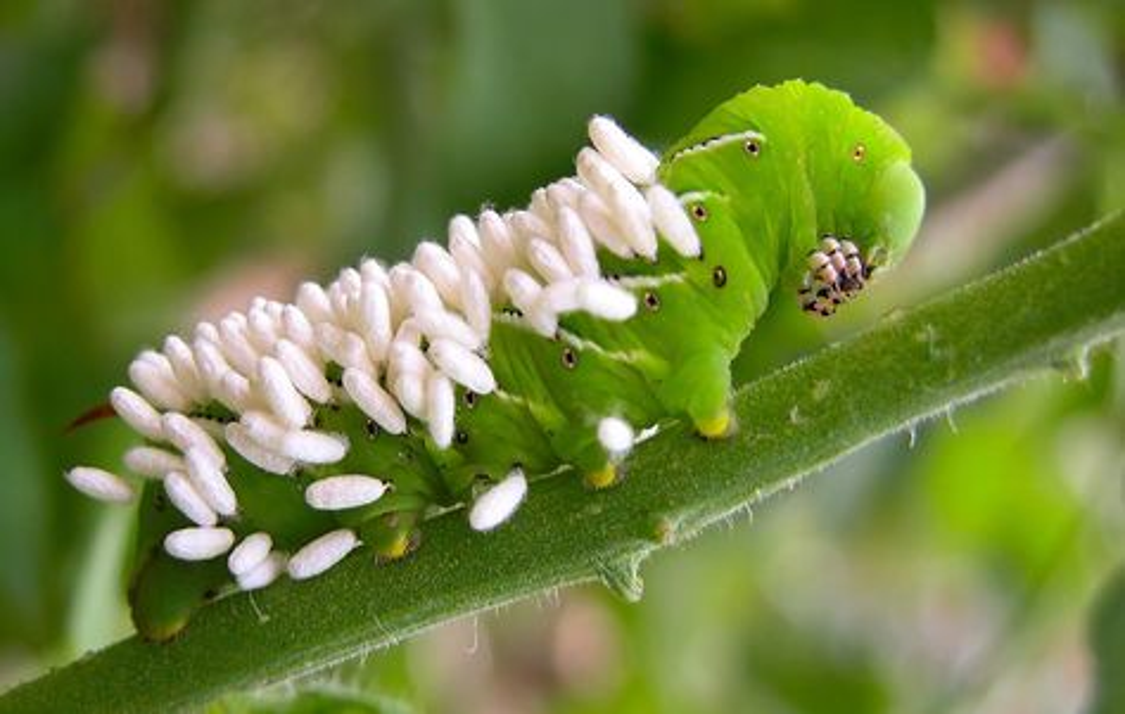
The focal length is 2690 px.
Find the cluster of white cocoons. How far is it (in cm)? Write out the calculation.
Location: (380, 354)
Opposite edges: (110, 501), (670, 193)
Size in the image = sqrt((670 - 110)^2 + (501 - 193)^2) = 639 px
Physical size: about 3.6 cm
Depth = focal length * physical size / size in the image = 2690 * 3.6 / 639 = 15.2 cm
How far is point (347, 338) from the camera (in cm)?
15.1
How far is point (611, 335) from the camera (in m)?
0.155
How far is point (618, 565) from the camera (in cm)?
14.1
